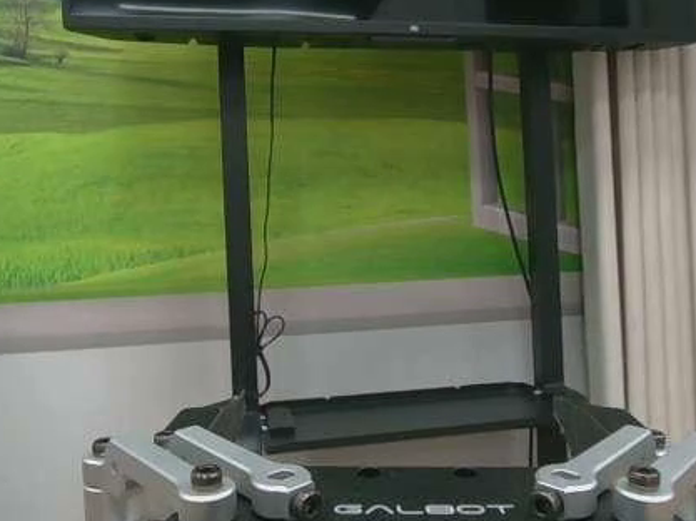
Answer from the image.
- Range to the point at 359,121?
1. 282 centimetres 2. 184 centimetres 3. 120 centimetres 4. 434 centimetres
- 3
- At what distance from the camera does the point at 137,206 appear?
1. 115 centimetres 2. 218 centimetres
- 1
- What's the distance from my viewpoint to the point at 20,451?
1. 113 centimetres 2. 41 centimetres 3. 25 centimetres 4. 68 centimetres
- 1
- What's the camera depth reading for the point at 463,197?
1. 86 centimetres 2. 122 centimetres
- 2
- distance camera the point at 157,386
1. 66 centimetres 2. 115 centimetres 3. 350 centimetres 4. 201 centimetres
- 2
- How far into the scene is the point at 484,116, counting from the camera?
1. 122 centimetres 2. 69 centimetres
- 1
